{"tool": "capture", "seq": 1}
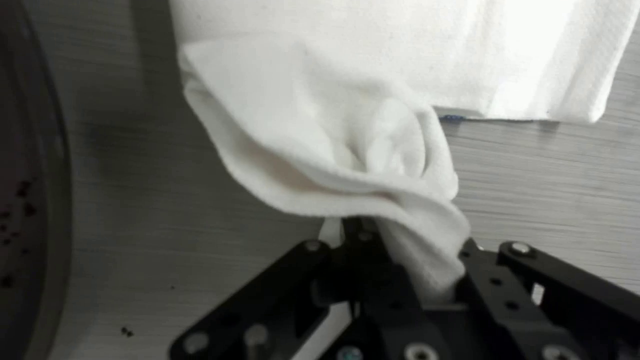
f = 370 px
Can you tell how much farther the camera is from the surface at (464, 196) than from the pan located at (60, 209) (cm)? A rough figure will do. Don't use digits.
Eight centimetres
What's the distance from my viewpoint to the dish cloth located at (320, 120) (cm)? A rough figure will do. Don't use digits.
Thirteen centimetres
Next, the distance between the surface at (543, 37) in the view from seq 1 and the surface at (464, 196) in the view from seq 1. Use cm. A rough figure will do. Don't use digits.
Eight centimetres
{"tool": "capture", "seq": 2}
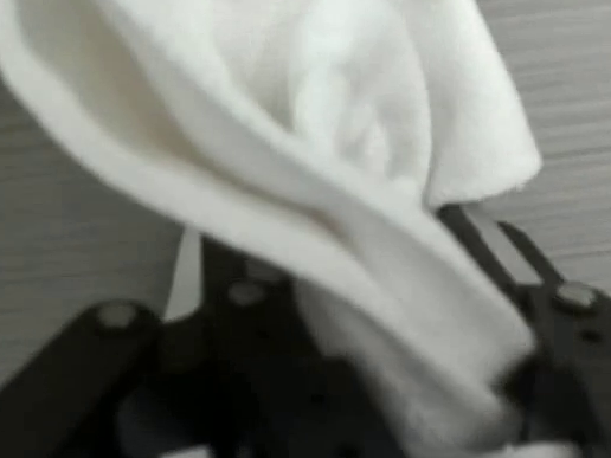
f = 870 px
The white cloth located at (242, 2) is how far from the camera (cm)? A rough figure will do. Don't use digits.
Thirteen centimetres
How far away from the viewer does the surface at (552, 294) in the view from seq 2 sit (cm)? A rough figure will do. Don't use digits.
Thirteen centimetres
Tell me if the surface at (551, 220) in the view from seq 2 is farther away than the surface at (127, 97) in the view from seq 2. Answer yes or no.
Yes
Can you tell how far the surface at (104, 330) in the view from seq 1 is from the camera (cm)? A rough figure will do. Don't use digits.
Nineteen centimetres
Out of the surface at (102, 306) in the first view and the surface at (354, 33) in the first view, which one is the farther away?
The surface at (102, 306) in the first view
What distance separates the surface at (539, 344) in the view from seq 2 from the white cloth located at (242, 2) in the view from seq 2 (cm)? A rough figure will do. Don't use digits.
Six centimetres
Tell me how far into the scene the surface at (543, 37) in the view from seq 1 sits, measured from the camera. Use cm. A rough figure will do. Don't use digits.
Sixteen centimetres
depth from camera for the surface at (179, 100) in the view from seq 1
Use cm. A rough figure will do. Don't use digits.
Sixteen centimetres
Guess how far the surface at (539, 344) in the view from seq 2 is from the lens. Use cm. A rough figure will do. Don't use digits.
Twelve centimetres
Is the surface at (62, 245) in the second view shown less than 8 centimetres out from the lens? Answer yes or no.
No
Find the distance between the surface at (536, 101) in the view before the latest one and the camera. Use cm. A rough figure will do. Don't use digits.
Seventeen centimetres
